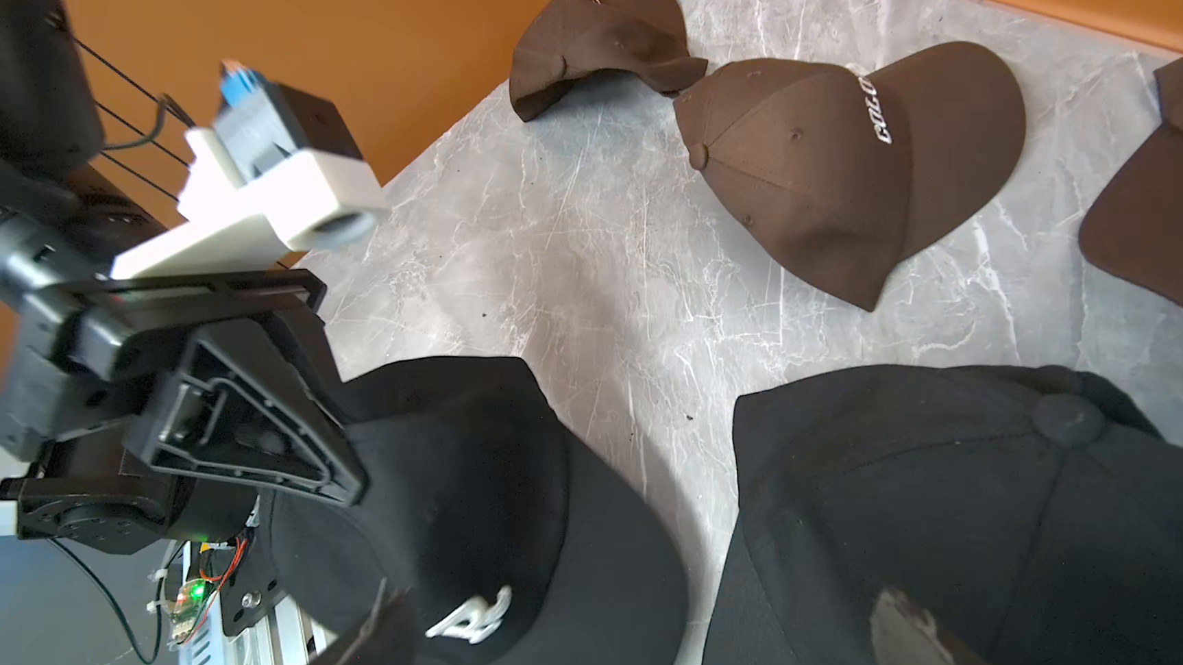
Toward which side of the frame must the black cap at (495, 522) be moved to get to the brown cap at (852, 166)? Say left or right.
right
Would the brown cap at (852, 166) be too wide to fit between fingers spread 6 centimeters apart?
yes
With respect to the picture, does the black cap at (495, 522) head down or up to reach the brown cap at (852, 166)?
up
